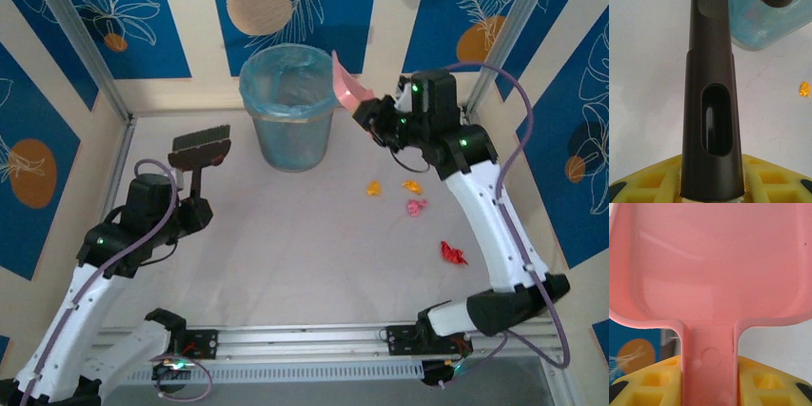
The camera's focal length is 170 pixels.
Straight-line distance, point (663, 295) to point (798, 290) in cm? Just about 9.0 centimeters.
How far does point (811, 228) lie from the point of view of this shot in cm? 10.5 centimeters from the camera.
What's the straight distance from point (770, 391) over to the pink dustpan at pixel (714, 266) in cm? Estimated: 8.6 centimeters.
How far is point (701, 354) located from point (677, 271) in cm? Estimated: 6.8 centimeters.
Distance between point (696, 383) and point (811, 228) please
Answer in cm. The distance is about 11.3 centimeters.
